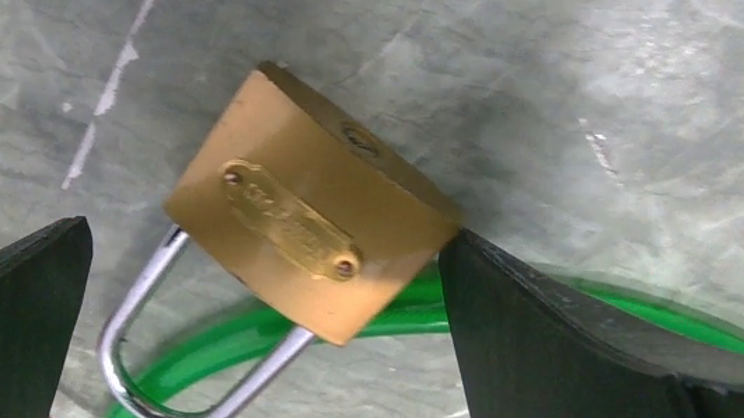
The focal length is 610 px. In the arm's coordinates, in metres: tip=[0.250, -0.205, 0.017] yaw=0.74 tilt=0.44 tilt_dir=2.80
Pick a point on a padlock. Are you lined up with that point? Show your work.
Padlock: pixel (306, 205)
Spot straight below the gripper: (265, 237)
Gap right in the picture: about 0.012 m
Gap up in the picture: about 0.018 m
Picture right, in the arm's axes = (cos(yaw), sin(yaw)) = (cos(0.74), sin(0.74)) = (0.738, 0.674)
Picture up, in the arm's axes = (-sin(yaw), cos(yaw)) = (-0.674, 0.738)
Move = gap right * picture right + gap up * picture up = 0.012 * (0.738, 0.674) + 0.018 * (-0.674, 0.738) = (-0.003, 0.021) m
New position = tip + move = (0.250, -0.205) + (-0.003, 0.021) = (0.247, -0.184) m
Length of the move = sqrt((-0.003)^2 + 0.021^2) = 0.021 m
Lined up (within 0.02 m)? 0.021 >= 0.02, so no
